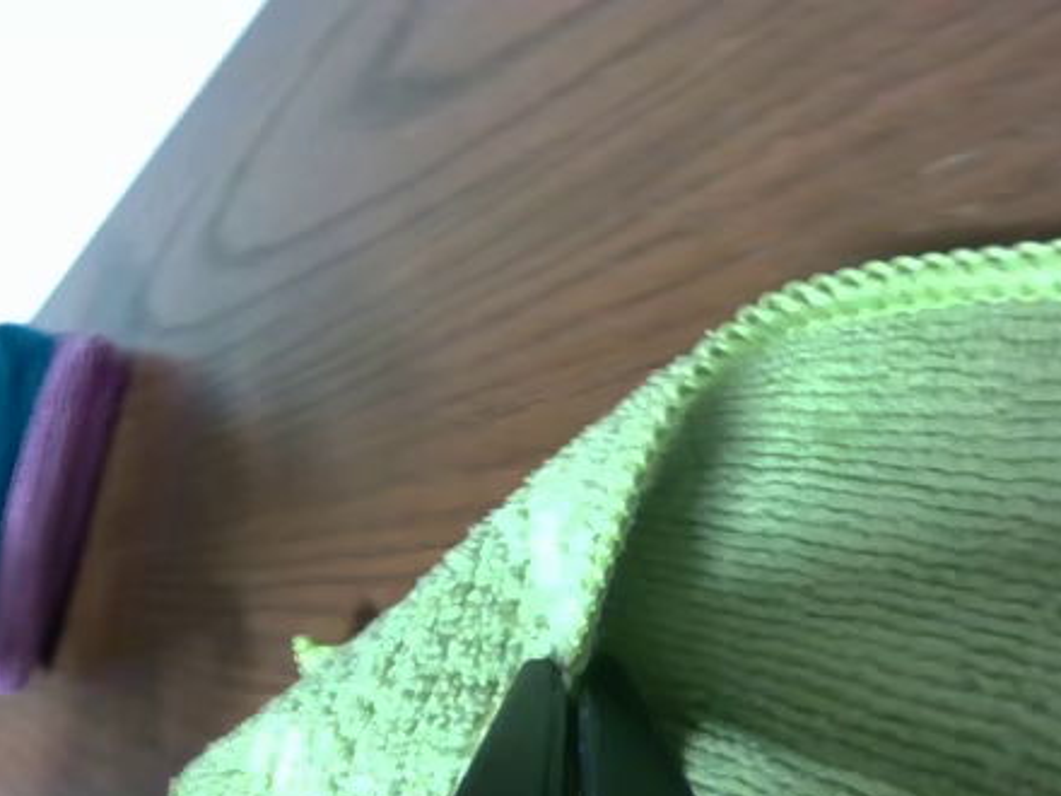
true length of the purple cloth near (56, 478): 14.3 centimetres.
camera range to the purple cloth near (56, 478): 30.6 centimetres.
